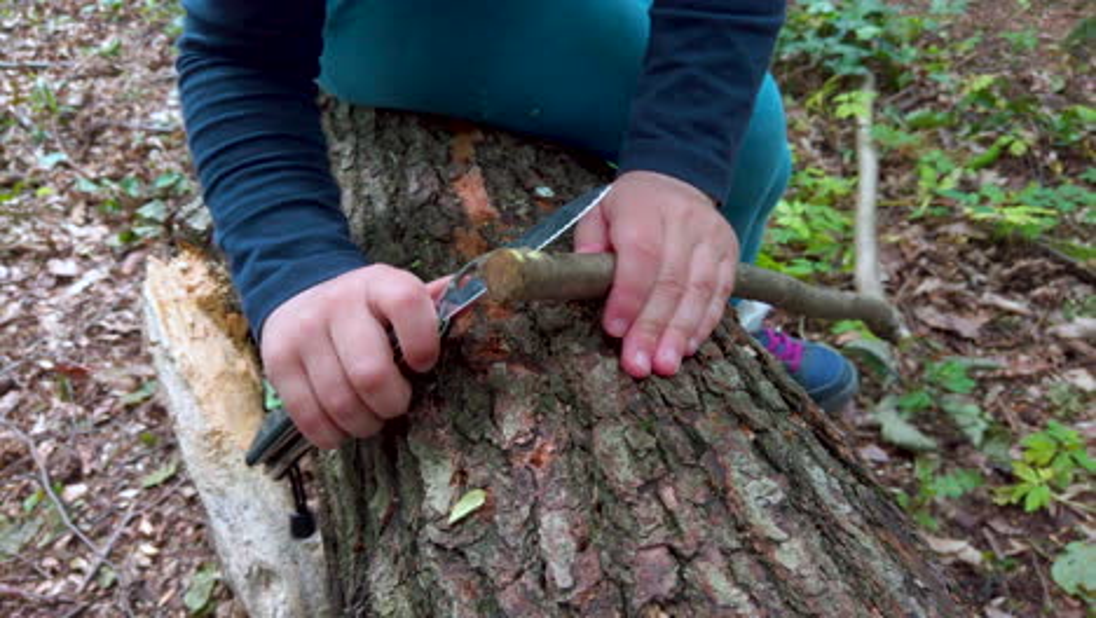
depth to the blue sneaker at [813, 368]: 1.00 metres
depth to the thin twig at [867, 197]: 1.28 metres
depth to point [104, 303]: 1.27 metres
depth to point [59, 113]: 1.65 metres
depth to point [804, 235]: 1.23 metres
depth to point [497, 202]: 0.74 metres
